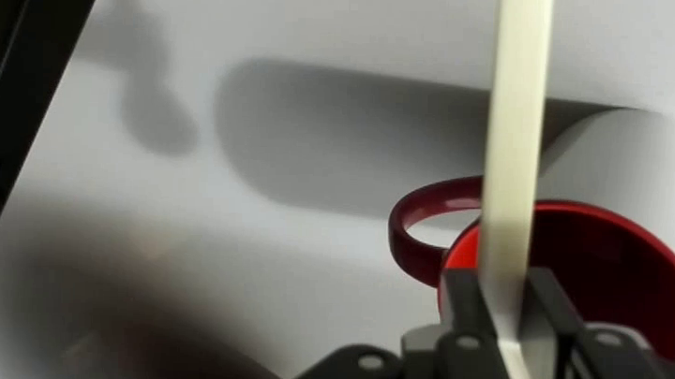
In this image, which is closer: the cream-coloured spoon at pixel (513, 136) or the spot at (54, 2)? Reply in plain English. The cream-coloured spoon at pixel (513, 136) is closer to the camera.
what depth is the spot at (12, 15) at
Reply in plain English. 1842 millimetres.
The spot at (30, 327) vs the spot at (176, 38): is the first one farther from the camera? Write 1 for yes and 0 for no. 1
